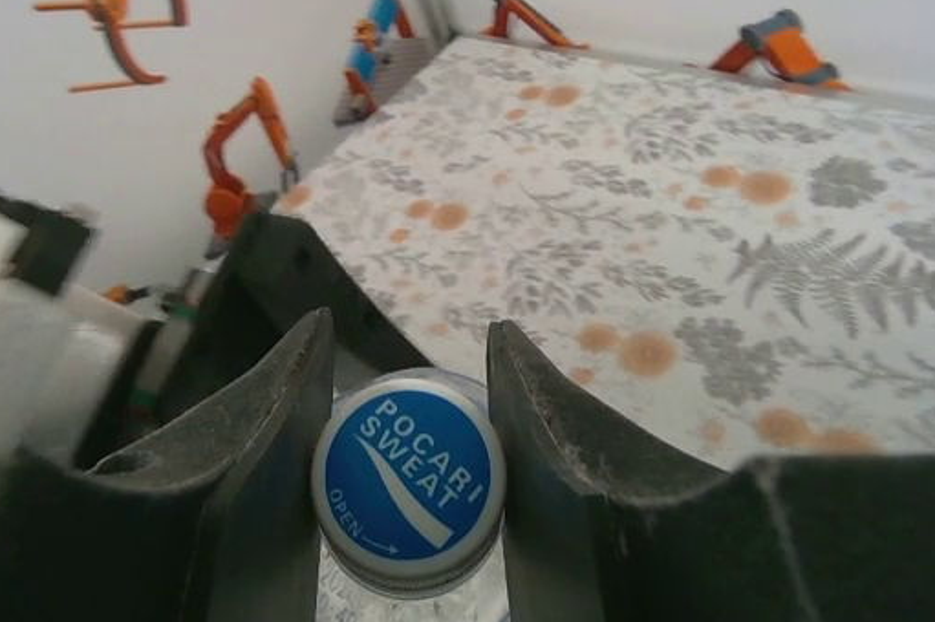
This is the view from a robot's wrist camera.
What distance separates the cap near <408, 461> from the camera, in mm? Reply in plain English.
The camera sees the cap near <408, 461> at a depth of 107 millimetres.
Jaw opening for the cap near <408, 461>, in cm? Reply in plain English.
The span of the cap near <408, 461> from edge to edge is 2.8 centimetres.
